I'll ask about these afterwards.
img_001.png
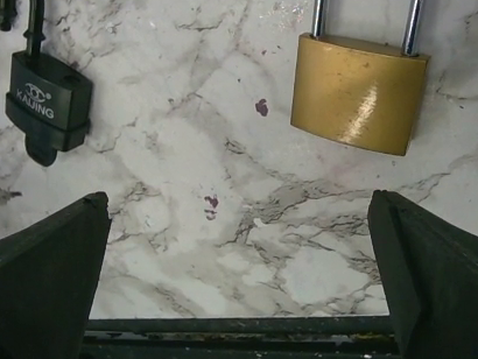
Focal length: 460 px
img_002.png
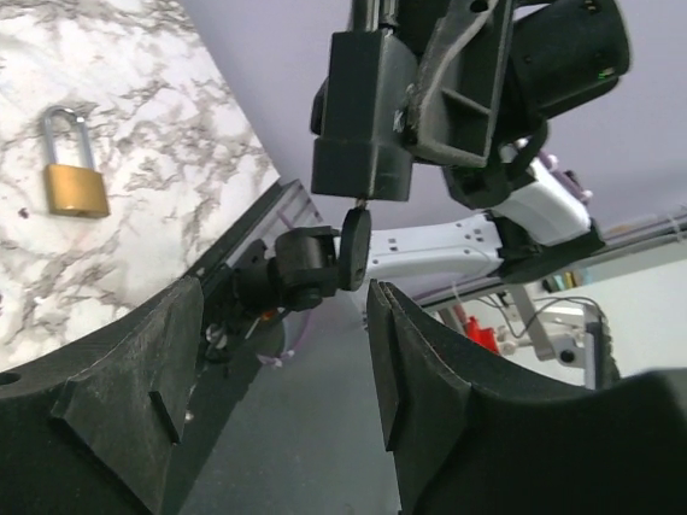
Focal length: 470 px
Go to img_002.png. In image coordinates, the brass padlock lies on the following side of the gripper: left.
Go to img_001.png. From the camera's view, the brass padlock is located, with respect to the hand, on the right.
